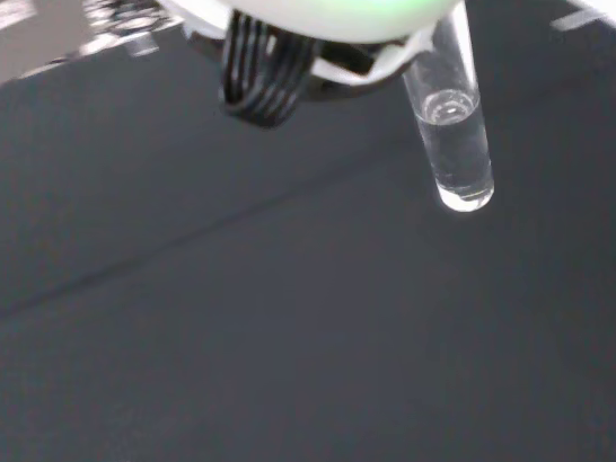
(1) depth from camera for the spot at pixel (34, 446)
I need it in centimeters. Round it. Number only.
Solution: 43
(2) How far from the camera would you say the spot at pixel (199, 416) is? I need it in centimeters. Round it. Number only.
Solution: 43
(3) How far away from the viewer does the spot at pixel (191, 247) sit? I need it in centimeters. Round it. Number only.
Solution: 54
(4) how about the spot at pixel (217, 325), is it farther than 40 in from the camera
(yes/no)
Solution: No
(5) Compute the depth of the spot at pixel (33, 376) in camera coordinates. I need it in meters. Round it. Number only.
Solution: 0.47
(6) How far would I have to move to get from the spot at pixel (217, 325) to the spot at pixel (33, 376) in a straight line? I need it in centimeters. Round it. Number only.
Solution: 13
